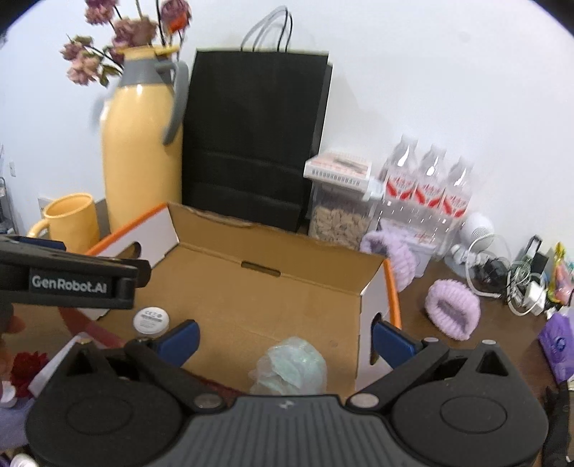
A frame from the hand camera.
Which is more close to camera, pixel (x=109, y=383) or the crumpled plastic wad at (x=291, y=370)?
Pixel (x=109, y=383).
what is distance of pixel (x=140, y=84) to the camera
I need it in cm.
28.1 cm.
Estimate how far the crumpled plastic wad at (x=291, y=370) lies from pixel (x=244, y=312) in the physical scene. I need it in cm.
13.8 cm.
Now find how far pixel (x=404, y=112) is from pixel (x=105, y=209). I need it in cm.
64.5 cm.
Is the camera closer to pixel (x=105, y=209) than to pixel (x=302, y=133)?
No.
farther from camera: pixel (x=244, y=312) or pixel (x=404, y=112)?
Pixel (x=404, y=112).
How far back from the lens is pixel (x=310, y=256)? I need it in cm.
36.2 cm.
how far between pixel (x=140, y=84) and pixel (x=109, y=383)
I need it in cm.
40.1 cm.
